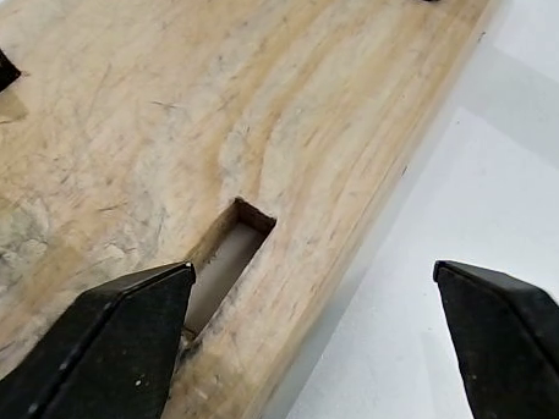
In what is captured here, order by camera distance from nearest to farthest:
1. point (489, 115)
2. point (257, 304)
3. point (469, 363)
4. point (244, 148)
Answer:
point (469, 363) < point (257, 304) < point (244, 148) < point (489, 115)

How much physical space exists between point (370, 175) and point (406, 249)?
0.117ft

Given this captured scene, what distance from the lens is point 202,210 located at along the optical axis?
115 millimetres

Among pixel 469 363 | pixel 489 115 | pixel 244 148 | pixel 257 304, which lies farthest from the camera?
pixel 489 115

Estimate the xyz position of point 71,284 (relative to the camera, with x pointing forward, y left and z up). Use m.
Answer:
(0.105, 0.056, -0.020)

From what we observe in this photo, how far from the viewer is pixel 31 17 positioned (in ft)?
0.495

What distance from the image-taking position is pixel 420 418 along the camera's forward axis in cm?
10.6

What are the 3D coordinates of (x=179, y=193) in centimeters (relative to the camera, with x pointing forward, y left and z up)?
(11.8, 3.0, 0.4)

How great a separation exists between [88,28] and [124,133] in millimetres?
49

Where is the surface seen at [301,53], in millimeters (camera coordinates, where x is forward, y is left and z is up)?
(144, -9, 57)

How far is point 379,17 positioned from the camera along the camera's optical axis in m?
0.151

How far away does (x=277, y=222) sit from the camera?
113mm

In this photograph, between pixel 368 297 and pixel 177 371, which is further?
pixel 368 297

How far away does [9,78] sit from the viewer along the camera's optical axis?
0.447 feet

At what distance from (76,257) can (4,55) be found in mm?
75

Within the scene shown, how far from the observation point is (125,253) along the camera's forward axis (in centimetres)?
10.9

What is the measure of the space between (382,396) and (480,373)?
0.158 feet

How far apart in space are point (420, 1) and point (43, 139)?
0.479ft

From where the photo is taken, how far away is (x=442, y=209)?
142mm

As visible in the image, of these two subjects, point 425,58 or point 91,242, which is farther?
point 425,58

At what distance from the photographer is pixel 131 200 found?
117mm

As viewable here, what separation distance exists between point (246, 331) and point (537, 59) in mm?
187

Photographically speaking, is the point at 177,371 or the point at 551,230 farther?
the point at 551,230
